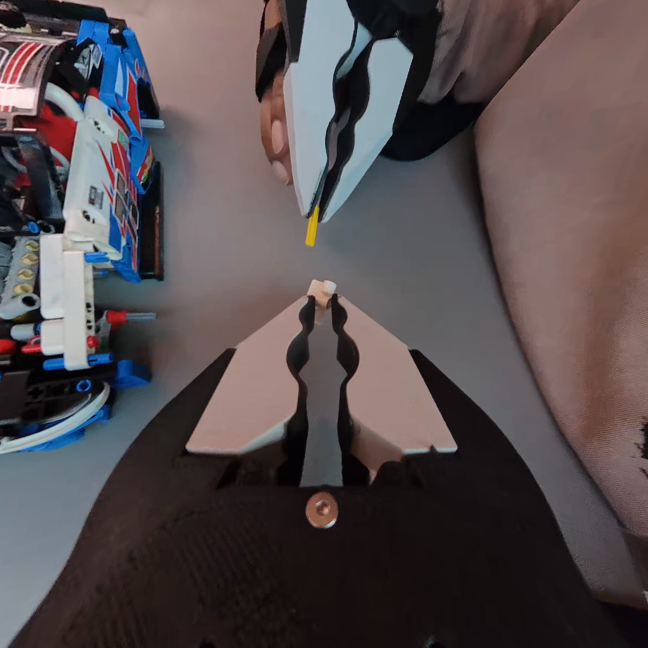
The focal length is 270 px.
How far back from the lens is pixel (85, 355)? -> 119mm
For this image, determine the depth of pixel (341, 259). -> 205mm
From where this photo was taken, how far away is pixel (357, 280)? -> 201mm
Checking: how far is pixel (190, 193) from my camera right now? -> 202mm
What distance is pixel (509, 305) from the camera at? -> 213mm
